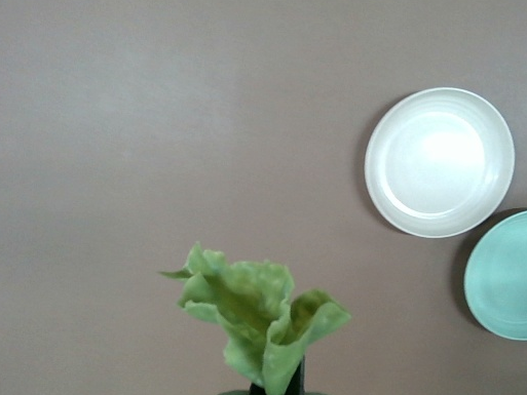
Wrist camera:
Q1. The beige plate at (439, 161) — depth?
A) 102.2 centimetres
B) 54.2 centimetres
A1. B

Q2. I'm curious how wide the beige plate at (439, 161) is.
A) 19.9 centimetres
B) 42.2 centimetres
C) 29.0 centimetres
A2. A

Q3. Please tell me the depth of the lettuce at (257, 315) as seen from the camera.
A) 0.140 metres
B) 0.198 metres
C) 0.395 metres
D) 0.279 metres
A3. A

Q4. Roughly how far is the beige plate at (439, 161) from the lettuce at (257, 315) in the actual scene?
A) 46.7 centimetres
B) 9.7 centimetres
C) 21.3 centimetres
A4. A

